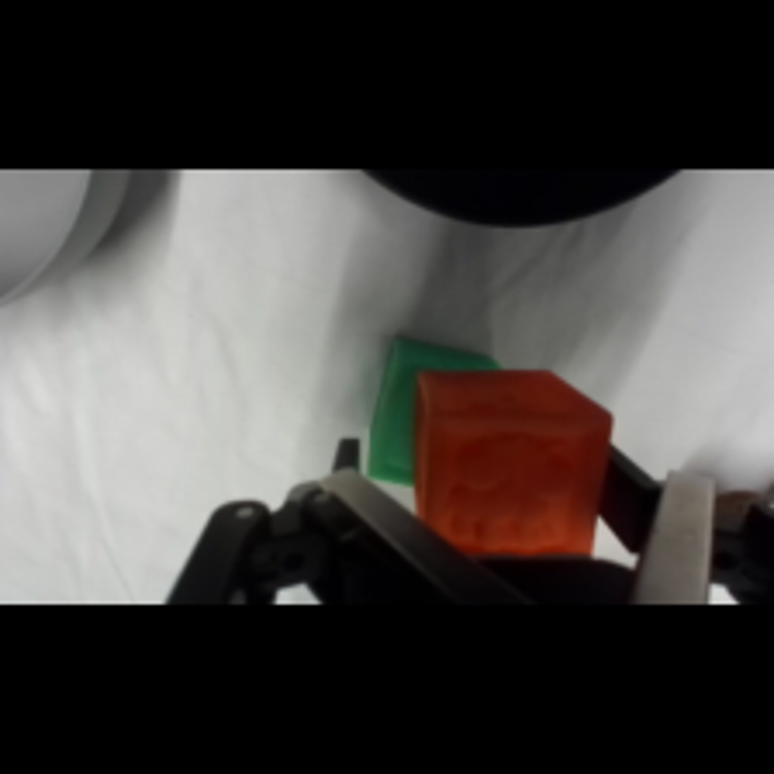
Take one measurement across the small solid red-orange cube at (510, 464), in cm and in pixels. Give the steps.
Actual span ≈ 5.4 cm
Opposite edges: (419, 464), (606, 464)
Span in the image = 606 − 419 = 187 px
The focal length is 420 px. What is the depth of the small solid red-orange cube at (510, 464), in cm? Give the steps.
Depth = focal length × actual span ÷ span in the image = 420 × 5.4 ÷ 187 = 12.1 cm
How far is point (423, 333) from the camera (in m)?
0.22
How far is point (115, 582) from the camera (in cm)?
26.1
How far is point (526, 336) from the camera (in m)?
0.22
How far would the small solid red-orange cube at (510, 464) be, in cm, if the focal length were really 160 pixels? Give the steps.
Depth = focal length × actual span ÷ span in the image = 160 × 5.4 ÷ 187 = 4.6 cm
